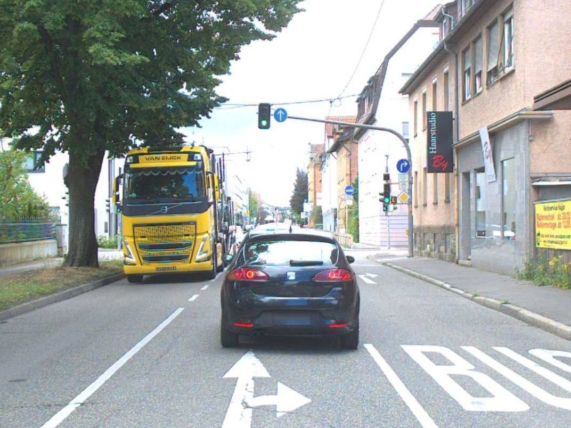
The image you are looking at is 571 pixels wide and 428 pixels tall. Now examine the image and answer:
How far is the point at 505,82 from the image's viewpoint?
2319 cm

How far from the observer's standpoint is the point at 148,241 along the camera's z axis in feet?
78.3

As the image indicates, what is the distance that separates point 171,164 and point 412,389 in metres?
16.8

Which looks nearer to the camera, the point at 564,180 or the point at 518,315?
the point at 518,315

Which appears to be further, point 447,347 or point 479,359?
point 447,347

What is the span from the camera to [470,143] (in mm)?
27213

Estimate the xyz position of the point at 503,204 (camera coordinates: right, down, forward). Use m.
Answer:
(6.01, -0.27, 23.59)

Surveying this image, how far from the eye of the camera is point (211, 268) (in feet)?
78.8

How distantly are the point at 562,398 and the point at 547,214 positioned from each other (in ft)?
42.8

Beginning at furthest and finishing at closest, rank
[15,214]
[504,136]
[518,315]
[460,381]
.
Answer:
[15,214] > [504,136] > [518,315] > [460,381]

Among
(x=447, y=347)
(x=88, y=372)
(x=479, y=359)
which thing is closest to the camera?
(x=88, y=372)

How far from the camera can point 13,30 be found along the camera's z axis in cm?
2161

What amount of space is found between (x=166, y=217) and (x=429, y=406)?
17241mm

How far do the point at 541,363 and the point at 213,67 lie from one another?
20.0m

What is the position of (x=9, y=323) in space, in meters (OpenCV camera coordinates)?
(-4.70, 1.78, 14.73)

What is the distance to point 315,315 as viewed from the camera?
32.7ft

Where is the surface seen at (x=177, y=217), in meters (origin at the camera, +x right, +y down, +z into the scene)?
(-2.99, 0.11, 23.89)

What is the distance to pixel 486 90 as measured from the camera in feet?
82.7

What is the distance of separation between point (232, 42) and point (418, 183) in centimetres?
1402

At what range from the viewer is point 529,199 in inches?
835

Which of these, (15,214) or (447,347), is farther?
(15,214)

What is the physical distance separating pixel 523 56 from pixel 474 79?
5.42 meters

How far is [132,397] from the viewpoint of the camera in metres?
7.73
